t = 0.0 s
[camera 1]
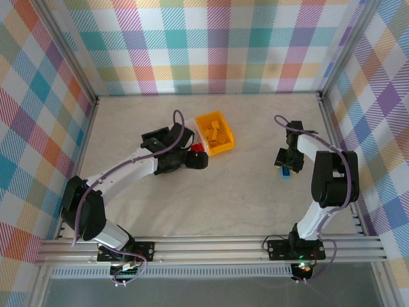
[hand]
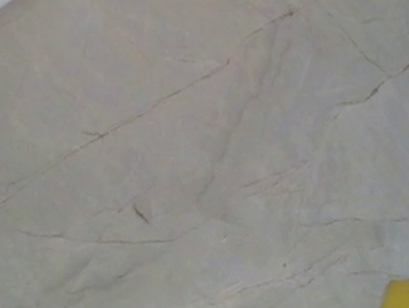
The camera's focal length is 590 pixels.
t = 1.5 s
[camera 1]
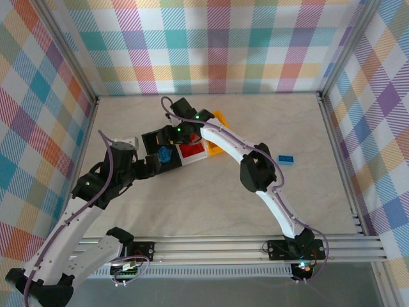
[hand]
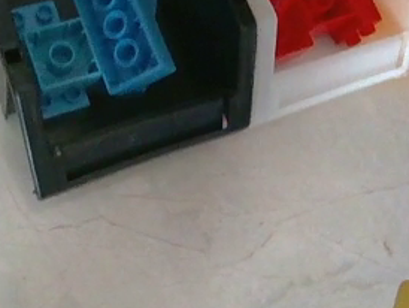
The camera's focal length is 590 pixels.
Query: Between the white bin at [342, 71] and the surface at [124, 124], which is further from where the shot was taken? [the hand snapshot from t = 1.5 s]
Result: white bin at [342, 71]
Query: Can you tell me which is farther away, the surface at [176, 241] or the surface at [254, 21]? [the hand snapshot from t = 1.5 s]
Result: surface at [176, 241]
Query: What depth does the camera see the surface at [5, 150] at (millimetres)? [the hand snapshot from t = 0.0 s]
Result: 206
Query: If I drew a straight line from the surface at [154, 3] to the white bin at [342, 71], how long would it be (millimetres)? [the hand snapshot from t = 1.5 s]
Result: 113
